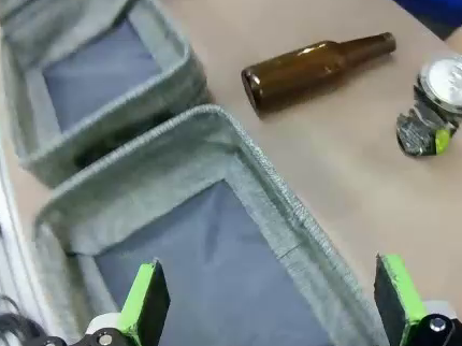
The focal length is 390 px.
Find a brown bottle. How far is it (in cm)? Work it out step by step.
Location: (272, 81)
Opposite edges: (312, 44), (326, 82)
Size in pixels = √((326 − 312)² + (82 − 44)²) = 40 px
Real size ≈ 4.6 cm
Depth = focal length × real size / size in pixels = 390 × 4.6 / 40 = 44.8 cm
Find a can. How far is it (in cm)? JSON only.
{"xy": [448, 88], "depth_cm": 30.1}
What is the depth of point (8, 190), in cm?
60.3
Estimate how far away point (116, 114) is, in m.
0.360
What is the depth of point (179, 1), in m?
0.574
